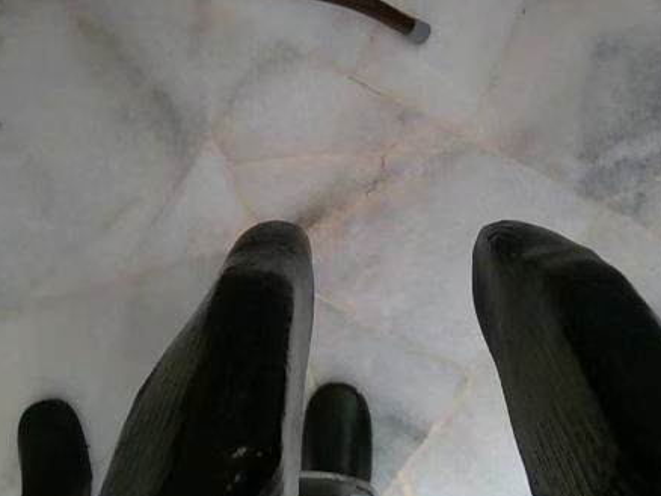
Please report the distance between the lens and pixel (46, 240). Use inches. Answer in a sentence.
It's roughly 27.5 inches from the lens.
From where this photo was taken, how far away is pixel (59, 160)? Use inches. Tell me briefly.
28.1 inches from the camera.
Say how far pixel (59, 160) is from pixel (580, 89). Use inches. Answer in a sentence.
I get 24.2 inches.
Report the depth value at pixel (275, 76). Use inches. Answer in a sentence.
Its depth is about 28.0 inches.
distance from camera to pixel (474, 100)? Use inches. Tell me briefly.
Close to 27.4 inches.
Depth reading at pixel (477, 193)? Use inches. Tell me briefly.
26.8 inches, roughly.
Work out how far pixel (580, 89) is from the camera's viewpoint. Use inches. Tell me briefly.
Around 27.2 inches.
